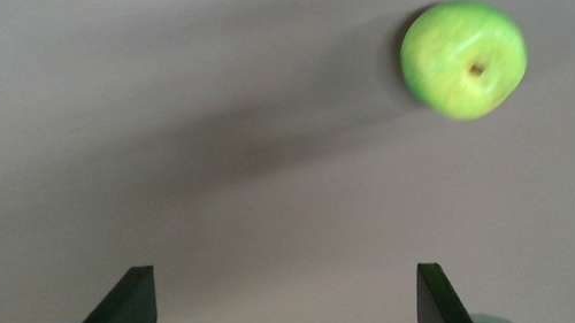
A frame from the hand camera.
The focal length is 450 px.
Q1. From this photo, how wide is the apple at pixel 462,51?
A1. 81 mm

